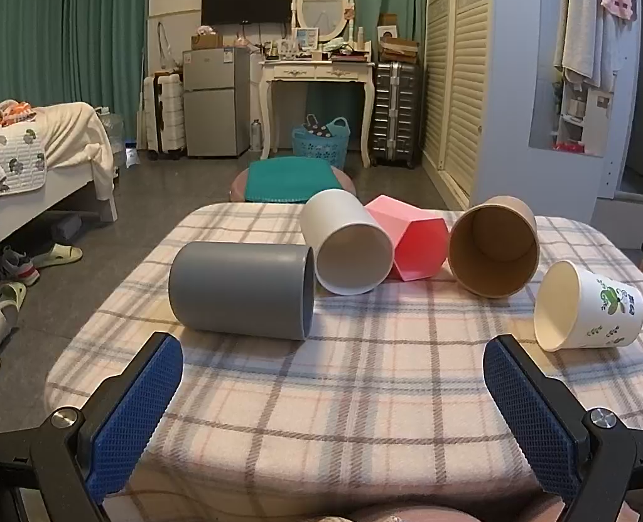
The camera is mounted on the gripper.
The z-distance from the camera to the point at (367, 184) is 2.2m.
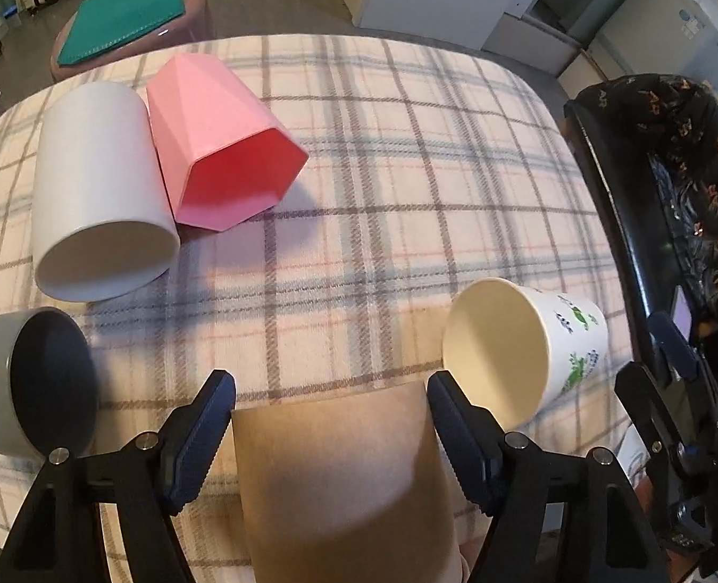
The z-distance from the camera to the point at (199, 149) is 0.1m.
